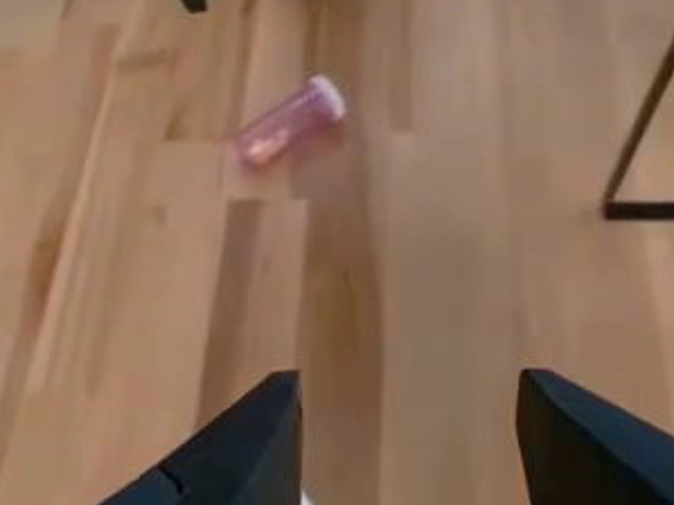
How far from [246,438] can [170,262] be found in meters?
0.316

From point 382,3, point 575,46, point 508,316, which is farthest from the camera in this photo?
point 382,3

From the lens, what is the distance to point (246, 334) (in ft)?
1.187

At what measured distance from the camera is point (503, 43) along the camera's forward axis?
0.445m

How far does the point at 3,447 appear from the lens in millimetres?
342

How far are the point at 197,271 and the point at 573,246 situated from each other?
0.195 metres

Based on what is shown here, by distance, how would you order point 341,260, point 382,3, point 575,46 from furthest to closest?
point 382,3
point 575,46
point 341,260

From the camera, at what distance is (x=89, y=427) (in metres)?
0.344

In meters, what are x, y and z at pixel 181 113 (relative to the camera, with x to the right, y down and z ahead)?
(-0.092, -0.082, 0.436)

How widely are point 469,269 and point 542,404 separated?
280mm

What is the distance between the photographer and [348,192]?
0.399 meters

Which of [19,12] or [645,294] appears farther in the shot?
[19,12]

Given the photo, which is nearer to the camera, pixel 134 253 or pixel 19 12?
pixel 134 253

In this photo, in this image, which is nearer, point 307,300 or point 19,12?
point 307,300

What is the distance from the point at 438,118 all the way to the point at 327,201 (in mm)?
83

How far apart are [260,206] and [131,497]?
1.104 ft

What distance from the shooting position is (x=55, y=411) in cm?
34.9

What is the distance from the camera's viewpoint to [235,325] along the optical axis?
1.196 feet

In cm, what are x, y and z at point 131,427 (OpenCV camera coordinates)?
(-9.6, 8.2, 34.2)

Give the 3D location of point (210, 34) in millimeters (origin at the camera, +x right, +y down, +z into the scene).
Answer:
(-79, -137, 466)

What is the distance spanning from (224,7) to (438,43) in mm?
141

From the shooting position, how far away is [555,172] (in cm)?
39.6

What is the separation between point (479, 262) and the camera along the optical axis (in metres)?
0.373
